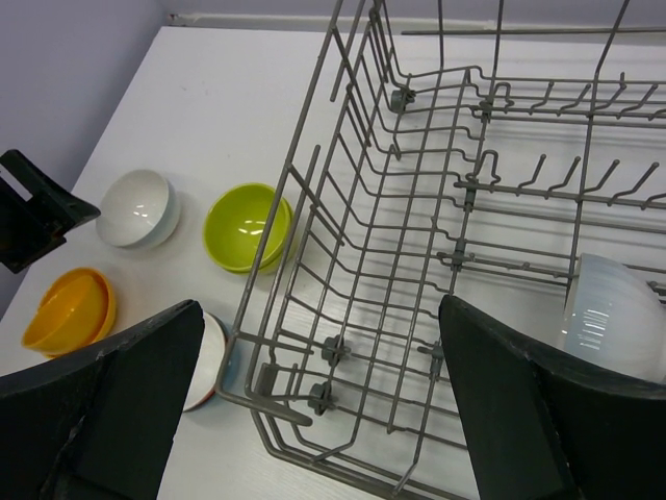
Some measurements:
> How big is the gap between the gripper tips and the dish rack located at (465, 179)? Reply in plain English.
Around 38.5cm to the dish rack.
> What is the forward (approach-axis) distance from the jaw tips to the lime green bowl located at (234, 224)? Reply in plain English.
Something like 28.5cm.
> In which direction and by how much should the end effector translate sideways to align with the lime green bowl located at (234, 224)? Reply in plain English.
Roughly 12.1cm to the left for the lime green bowl located at (234, 224).
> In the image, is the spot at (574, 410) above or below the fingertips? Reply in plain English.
The spot at (574, 410) appears below the fingertips in the image.
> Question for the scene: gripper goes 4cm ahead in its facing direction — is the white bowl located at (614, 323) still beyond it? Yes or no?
Yes
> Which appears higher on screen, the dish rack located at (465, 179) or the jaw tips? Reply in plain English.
In the shot, the dish rack located at (465, 179) appears higher than the jaw tips.
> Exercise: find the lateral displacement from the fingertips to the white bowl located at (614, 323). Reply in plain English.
Roughly 20.3cm to the right.
